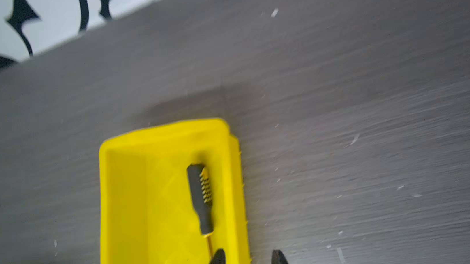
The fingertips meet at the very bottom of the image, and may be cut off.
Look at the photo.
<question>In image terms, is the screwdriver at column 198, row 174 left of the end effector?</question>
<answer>yes</answer>
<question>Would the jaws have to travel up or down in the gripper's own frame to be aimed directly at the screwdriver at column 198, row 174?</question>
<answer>down</answer>
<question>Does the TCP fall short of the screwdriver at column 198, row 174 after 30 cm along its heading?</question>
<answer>no</answer>
